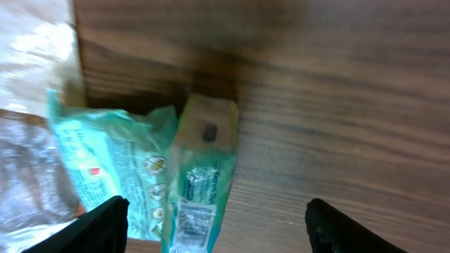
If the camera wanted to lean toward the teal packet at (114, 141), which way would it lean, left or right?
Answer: left
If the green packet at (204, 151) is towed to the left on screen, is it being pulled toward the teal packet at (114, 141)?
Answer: yes
